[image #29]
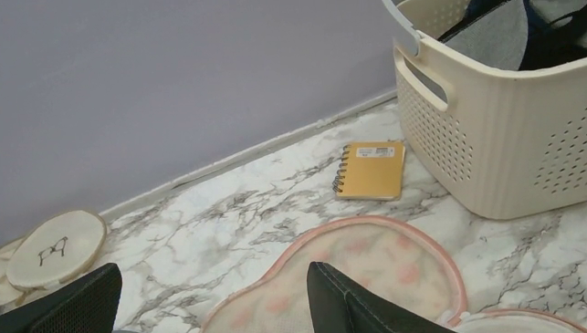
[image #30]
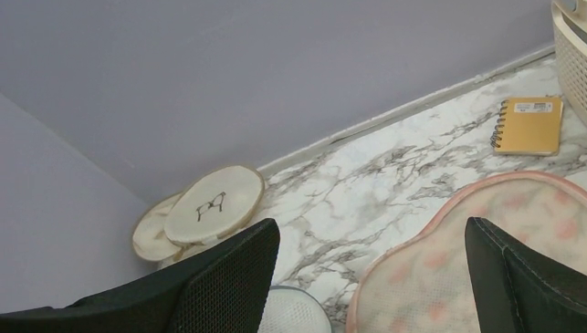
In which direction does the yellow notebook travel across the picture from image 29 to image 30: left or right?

right

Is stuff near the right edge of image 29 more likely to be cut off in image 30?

yes

